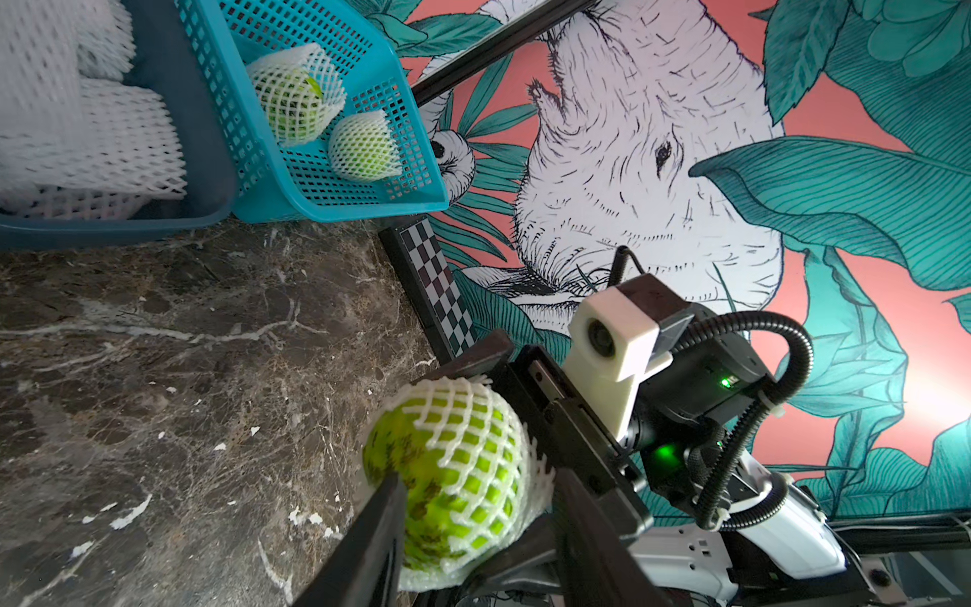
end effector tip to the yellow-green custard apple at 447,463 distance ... 2 inches
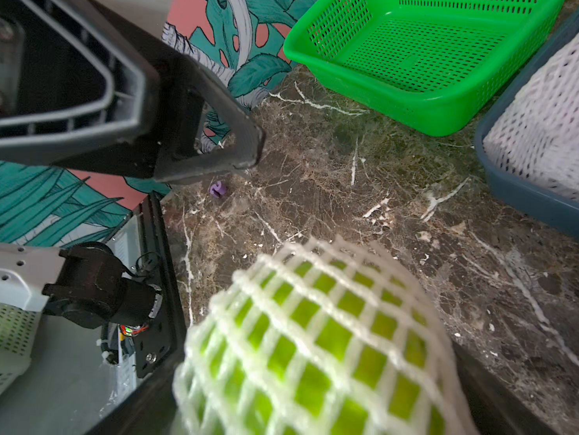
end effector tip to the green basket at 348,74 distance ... 13 inches
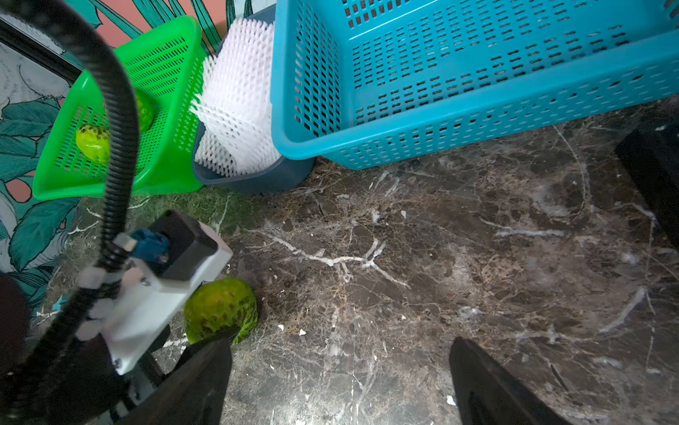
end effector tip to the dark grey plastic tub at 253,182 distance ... 9 inches
